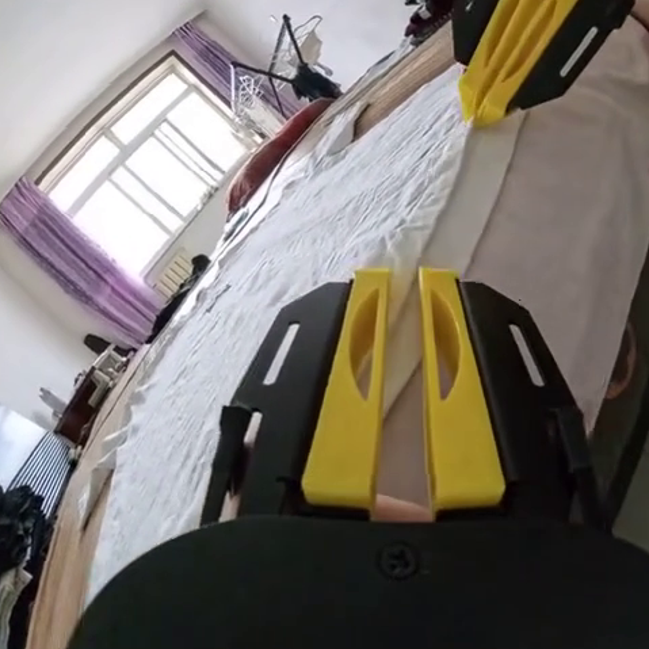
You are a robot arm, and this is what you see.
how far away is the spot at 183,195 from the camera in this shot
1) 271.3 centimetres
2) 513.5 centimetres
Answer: 2)
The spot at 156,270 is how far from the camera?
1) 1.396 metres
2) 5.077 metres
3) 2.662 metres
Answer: 2)
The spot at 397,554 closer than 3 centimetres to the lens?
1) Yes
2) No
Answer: 2)
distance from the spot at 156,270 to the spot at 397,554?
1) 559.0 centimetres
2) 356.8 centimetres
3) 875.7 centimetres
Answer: 1)
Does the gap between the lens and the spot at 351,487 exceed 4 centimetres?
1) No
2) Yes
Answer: 2)
